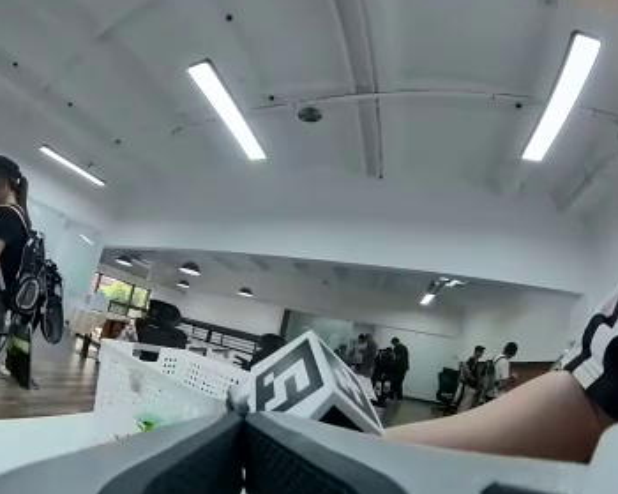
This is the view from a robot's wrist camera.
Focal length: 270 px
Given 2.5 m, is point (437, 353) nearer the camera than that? no
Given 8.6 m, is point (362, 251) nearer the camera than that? yes
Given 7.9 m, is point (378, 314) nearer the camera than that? yes
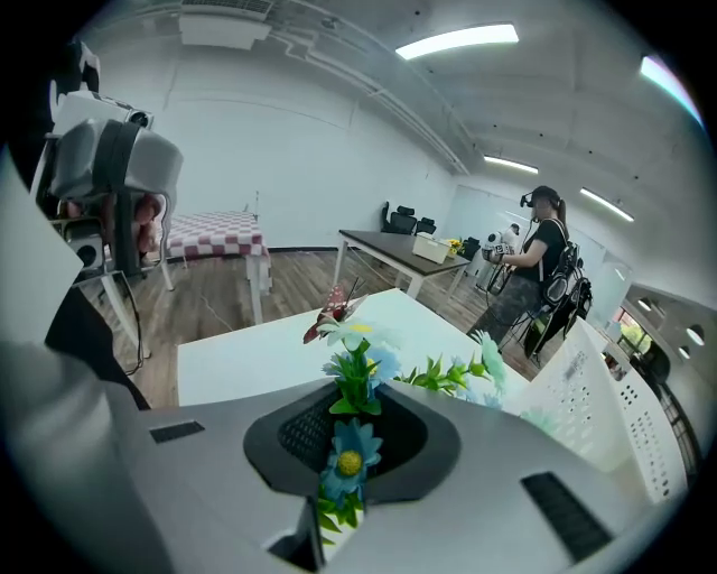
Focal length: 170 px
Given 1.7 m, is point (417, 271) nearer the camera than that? yes
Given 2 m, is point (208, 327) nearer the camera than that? yes
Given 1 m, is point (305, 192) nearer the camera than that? no
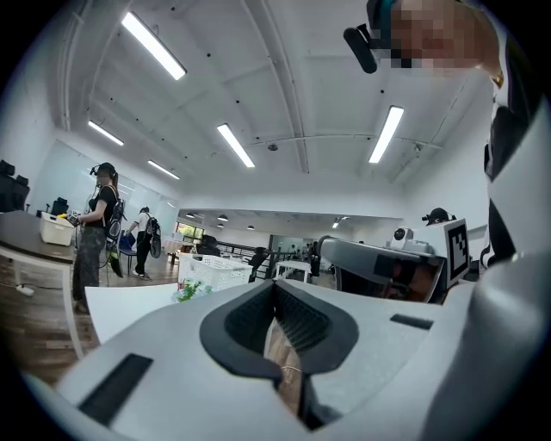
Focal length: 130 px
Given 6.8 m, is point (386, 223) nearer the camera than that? yes
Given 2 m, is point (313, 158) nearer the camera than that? no
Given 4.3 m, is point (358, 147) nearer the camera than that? yes
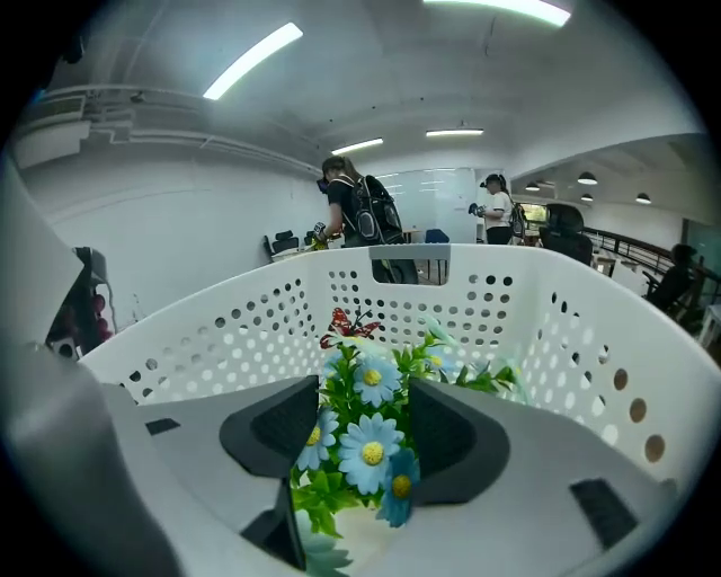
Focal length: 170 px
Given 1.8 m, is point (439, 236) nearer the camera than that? no
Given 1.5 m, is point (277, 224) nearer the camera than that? no
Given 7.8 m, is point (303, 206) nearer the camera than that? yes
